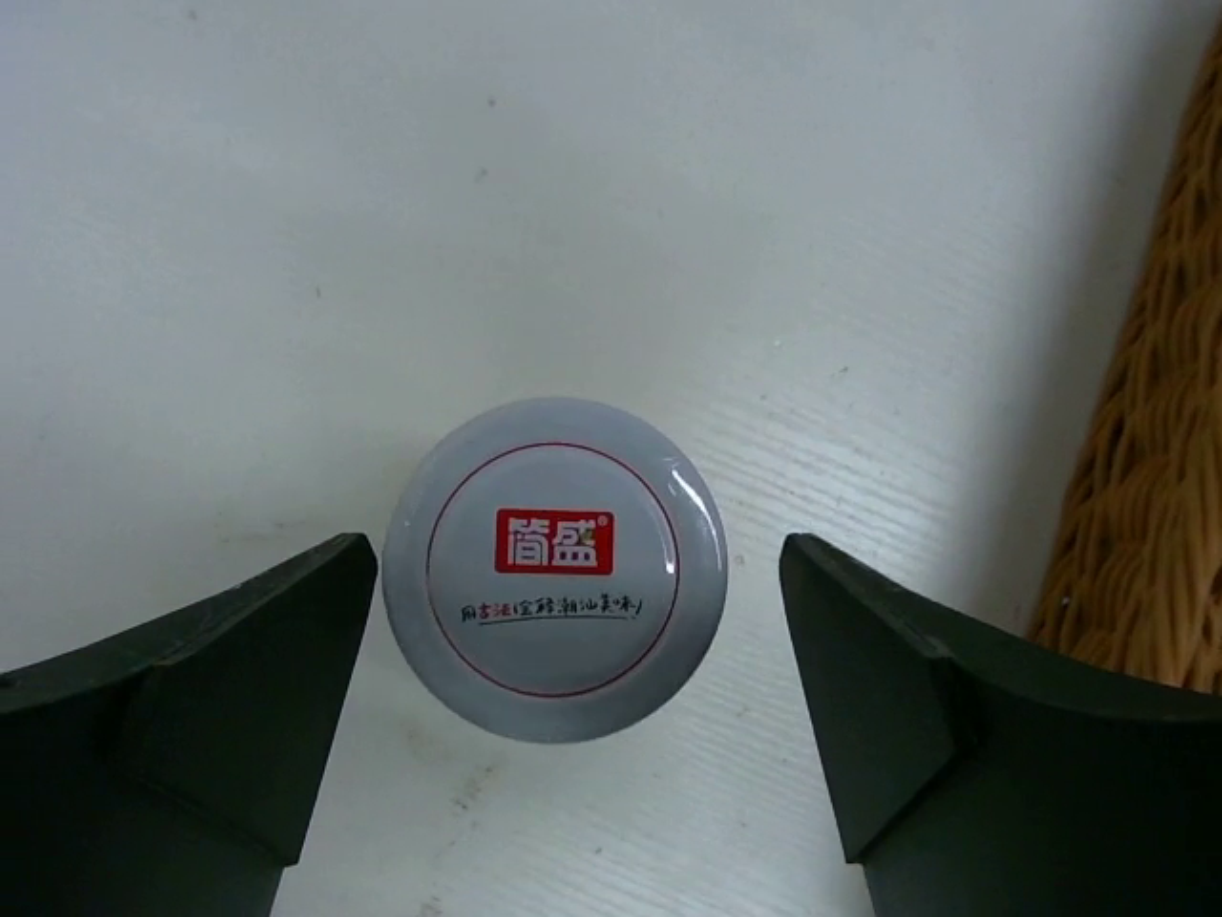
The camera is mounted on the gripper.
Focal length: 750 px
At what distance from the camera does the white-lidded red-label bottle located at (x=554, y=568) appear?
0.130 m
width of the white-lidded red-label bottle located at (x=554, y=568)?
0.061 m
